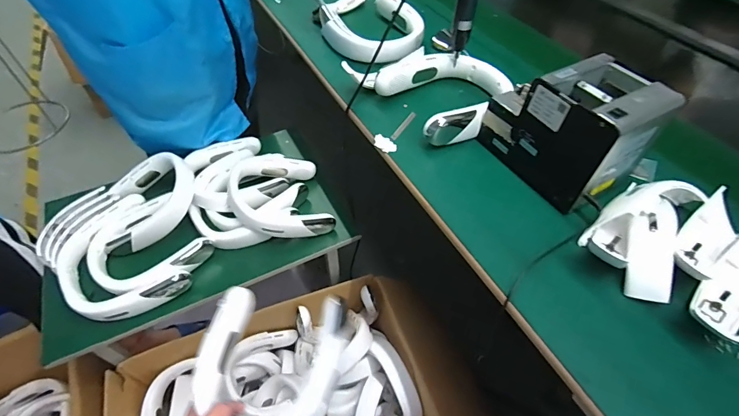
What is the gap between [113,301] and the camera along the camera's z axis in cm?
67.1

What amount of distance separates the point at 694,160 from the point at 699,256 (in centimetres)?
19.1

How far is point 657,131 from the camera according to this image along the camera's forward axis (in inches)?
18.08

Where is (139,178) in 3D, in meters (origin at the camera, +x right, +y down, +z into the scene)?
(-0.500, -0.065, 0.817)

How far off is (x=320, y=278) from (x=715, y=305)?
978 millimetres

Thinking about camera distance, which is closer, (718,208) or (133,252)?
(718,208)

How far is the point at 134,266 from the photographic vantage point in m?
0.768

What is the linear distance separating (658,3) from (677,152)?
128.6 centimetres

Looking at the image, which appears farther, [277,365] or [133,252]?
[277,365]

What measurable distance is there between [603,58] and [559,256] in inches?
10.60

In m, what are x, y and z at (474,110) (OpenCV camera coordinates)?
(0.160, -0.149, 0.581)

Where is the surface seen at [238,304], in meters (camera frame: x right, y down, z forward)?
(-0.202, 0.149, 0.583)

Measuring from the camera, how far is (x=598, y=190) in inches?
20.12

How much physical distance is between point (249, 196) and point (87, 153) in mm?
1558

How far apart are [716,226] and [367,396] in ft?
2.220

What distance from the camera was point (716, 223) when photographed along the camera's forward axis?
1.608 ft

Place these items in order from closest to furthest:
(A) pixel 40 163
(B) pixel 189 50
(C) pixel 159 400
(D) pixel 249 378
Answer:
(B) pixel 189 50, (C) pixel 159 400, (D) pixel 249 378, (A) pixel 40 163

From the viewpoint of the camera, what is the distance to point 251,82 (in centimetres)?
92.1

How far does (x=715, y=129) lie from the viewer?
3.522 feet

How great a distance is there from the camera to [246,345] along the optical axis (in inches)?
33.55

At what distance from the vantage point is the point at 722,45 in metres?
1.314

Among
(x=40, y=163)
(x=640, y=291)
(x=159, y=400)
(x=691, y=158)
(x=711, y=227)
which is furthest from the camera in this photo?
(x=40, y=163)

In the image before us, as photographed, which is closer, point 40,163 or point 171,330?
point 171,330
